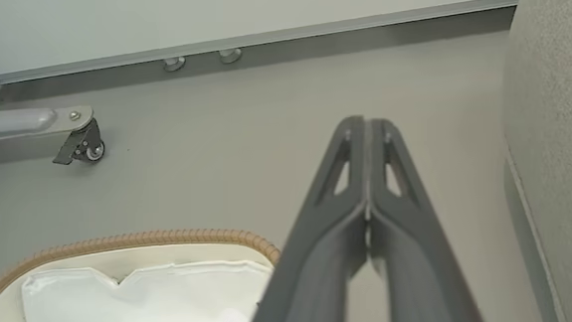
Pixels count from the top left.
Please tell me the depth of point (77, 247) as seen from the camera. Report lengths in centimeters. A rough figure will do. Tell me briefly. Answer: 48 cm or so.
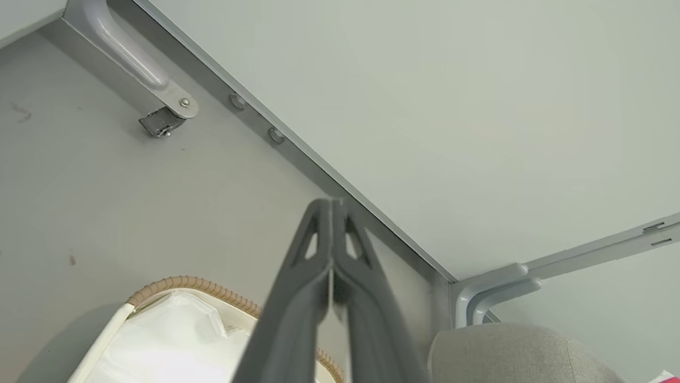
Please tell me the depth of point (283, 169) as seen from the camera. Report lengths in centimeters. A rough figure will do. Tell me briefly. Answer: 76 cm or so.
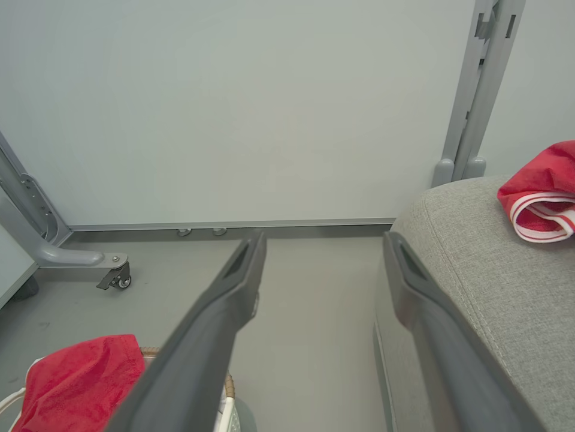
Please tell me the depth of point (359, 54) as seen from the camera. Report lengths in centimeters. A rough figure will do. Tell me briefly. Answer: 50 cm or so.
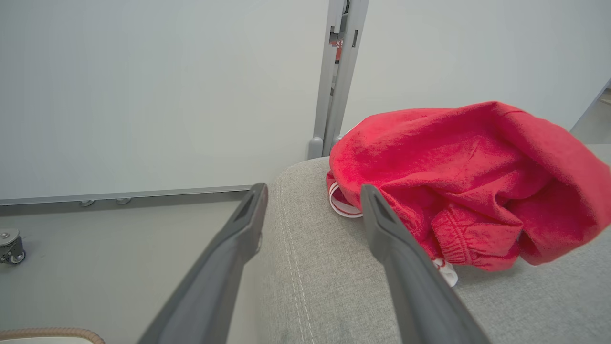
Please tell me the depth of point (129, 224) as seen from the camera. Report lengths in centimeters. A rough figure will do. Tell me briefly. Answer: 63 cm or so.
